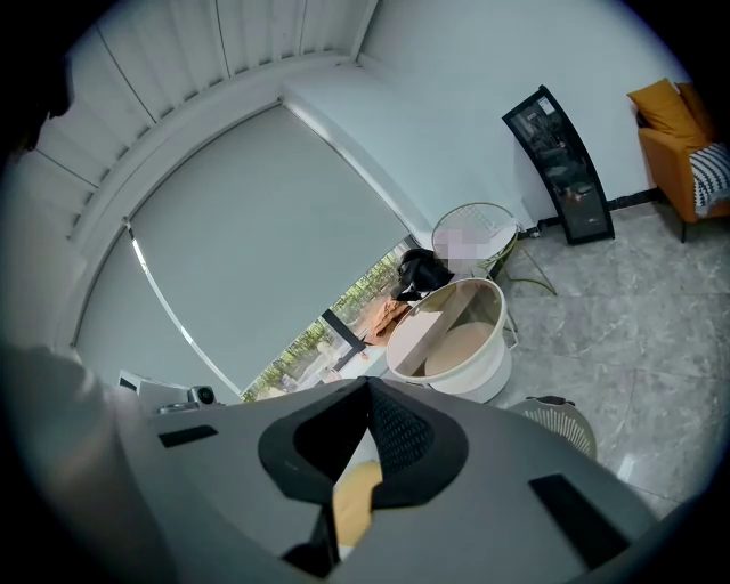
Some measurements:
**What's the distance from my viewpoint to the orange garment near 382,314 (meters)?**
1.157 meters.

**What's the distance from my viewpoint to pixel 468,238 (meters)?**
0.947 meters.

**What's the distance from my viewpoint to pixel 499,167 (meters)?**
1.147 meters.

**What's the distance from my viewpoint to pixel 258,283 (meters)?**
1.004 meters.

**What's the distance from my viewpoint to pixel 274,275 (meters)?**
1.034 meters.

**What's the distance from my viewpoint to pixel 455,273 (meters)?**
1.020 meters.

